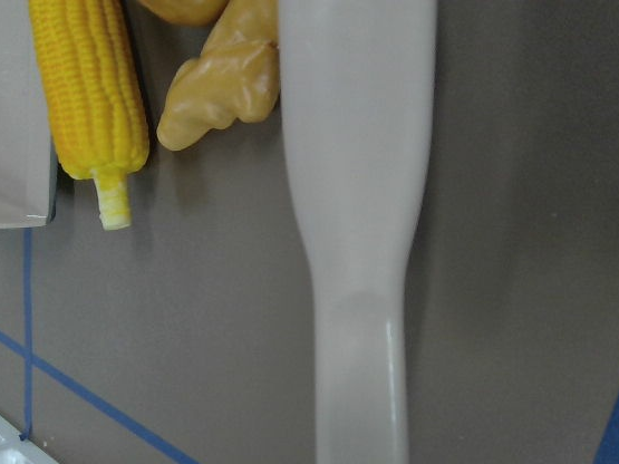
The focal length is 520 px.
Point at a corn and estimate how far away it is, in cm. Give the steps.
Pixel: (97, 117)
Edges: (49, 119), (140, 101)
Span in the image = sqrt((140 - 49)**2 + (119 - 101)**2) = 93 px
Physical span ~ 4.8 cm
Distance from the camera = focal length * physical span / span in the image = 520 * 4.8 / 93 = 26.8 cm
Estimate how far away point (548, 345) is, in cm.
19.7
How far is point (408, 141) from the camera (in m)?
0.136
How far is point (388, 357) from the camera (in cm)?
13.2
